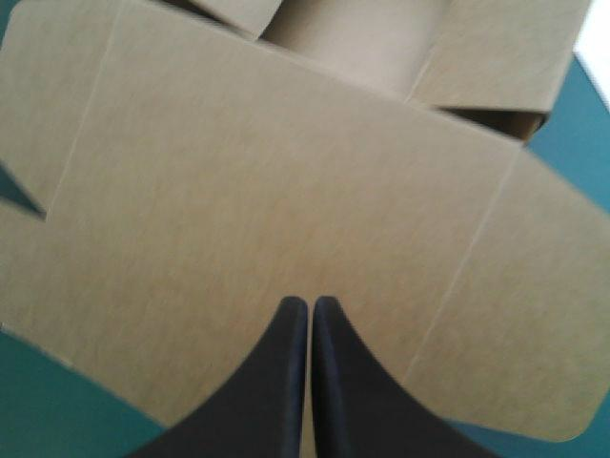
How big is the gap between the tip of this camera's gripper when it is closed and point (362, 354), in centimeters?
3.3

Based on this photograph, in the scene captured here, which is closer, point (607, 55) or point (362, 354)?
point (362, 354)

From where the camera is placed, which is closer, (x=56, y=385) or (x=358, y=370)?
(x=358, y=370)

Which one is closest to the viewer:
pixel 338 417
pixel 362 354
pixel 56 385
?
pixel 338 417

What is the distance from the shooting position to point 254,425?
67 mm

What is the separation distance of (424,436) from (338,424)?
0.039 feet

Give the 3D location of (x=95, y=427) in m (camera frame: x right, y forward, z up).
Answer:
(-0.146, 0.335, -0.156)

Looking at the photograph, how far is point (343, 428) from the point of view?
0.067 m

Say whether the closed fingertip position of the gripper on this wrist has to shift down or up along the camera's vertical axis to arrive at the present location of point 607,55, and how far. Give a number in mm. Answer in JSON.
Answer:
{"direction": "up", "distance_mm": 154}

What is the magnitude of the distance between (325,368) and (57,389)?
0.331 metres

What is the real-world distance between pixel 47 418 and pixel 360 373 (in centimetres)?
34.3

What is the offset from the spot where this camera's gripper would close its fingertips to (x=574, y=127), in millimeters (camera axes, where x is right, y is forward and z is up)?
(208, 245, 94)

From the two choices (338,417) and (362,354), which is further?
(362,354)

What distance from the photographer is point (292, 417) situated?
0.231 feet

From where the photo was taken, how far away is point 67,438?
33.5cm

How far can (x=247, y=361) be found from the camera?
87 millimetres

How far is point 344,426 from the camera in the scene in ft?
0.220

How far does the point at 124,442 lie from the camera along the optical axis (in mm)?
331

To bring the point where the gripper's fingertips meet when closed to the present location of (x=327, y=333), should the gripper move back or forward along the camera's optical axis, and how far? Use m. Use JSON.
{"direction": "back", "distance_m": 0.025}

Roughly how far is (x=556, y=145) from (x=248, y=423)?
0.368 meters

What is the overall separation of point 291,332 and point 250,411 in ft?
0.091

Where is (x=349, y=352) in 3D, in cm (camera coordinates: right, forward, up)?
(0.9, 9.1, -2.8)

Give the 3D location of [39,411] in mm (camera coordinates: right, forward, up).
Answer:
(-190, 341, -147)

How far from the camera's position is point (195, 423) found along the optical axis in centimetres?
6.8

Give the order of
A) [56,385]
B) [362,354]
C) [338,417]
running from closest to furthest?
[338,417]
[362,354]
[56,385]

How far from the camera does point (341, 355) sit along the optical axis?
0.089 m
